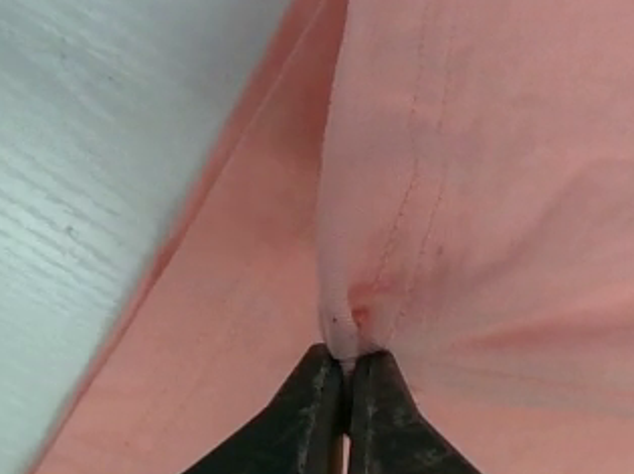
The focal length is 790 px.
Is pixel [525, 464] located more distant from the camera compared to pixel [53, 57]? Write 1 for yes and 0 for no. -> 1
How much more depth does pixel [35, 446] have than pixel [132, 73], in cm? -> That's about 2.8 cm.
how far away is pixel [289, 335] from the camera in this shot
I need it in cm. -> The depth is 20.7 cm.
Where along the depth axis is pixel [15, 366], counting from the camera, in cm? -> That's 20.3 cm.
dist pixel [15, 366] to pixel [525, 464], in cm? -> Approximately 14.4 cm.
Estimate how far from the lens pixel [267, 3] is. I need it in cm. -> Roughly 18.1 cm from the viewpoint.
